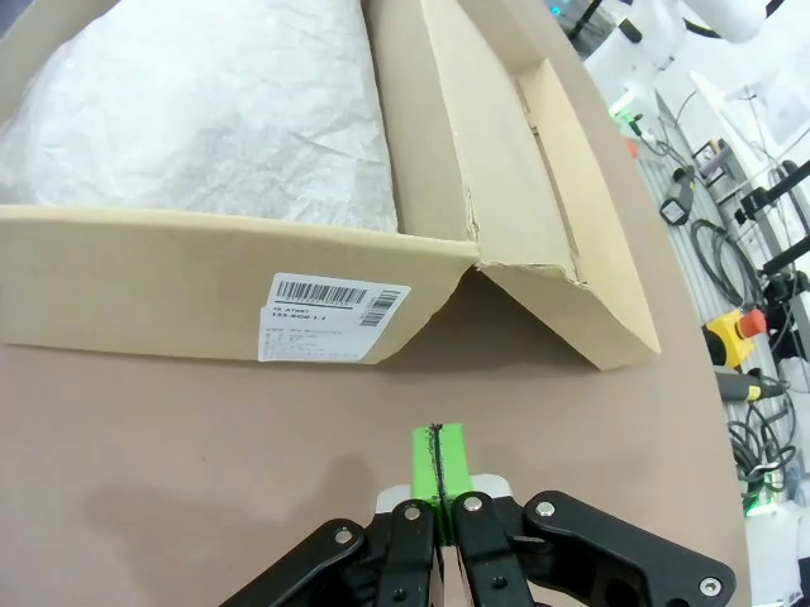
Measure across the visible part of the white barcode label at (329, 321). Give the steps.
True size ~ 5.1 cm
Opposite edges: (260, 316), (385, 326)
Apparent size = sqrt((385 - 260)**2 + (326 - 316)**2) = 125 px
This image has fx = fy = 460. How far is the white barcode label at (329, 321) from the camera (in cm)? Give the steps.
Depth = focal length * true size / apparent size = 460 * 5.1 / 125 = 18.8 cm
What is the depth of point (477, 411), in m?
0.267
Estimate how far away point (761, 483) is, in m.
0.442
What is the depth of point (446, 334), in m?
0.281
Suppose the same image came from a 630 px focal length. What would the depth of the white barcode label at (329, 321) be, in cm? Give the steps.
Depth = focal length * true size / apparent size = 630 * 5.1 / 125 = 25.7 cm
